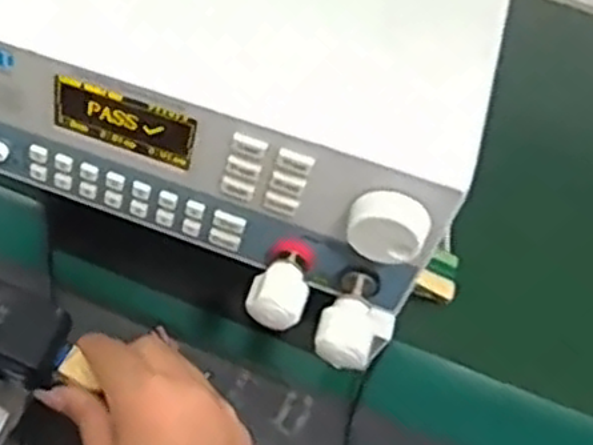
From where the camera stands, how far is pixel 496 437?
1.702 ft

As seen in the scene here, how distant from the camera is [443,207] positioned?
355mm

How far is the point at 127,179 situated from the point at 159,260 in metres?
0.15

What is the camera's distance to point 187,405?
1.109 ft

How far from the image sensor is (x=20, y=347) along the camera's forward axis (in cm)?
37.7

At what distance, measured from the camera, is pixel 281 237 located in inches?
15.19

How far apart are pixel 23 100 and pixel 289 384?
0.23 metres

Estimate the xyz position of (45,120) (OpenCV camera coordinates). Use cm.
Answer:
(-11.2, -4.6, 37.2)

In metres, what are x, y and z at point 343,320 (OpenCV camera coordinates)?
(0.016, 0.040, 0.369)

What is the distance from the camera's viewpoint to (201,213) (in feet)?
1.28

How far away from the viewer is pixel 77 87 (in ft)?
1.16

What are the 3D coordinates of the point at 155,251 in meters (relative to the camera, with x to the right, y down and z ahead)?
(-0.088, 0.018, 0.531)

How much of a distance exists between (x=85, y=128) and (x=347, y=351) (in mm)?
145

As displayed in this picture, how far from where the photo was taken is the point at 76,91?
14.17 inches

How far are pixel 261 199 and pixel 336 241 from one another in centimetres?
3.7

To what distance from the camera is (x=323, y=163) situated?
34.9 centimetres

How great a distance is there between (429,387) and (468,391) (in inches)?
0.92
